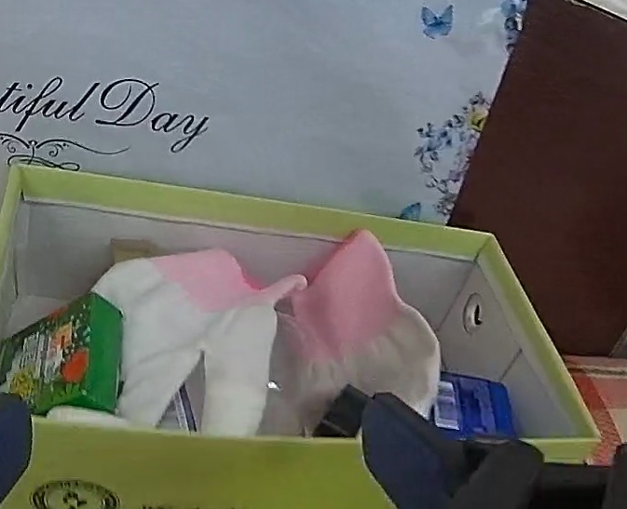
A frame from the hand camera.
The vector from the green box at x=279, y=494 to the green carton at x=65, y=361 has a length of 10.5 centimetres.
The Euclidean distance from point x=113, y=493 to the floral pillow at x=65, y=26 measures 21.0 centimetres.
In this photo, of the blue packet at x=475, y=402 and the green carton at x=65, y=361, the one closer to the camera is the green carton.
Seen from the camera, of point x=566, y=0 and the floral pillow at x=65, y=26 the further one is point x=566, y=0.
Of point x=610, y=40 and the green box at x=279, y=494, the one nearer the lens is the green box at x=279, y=494.
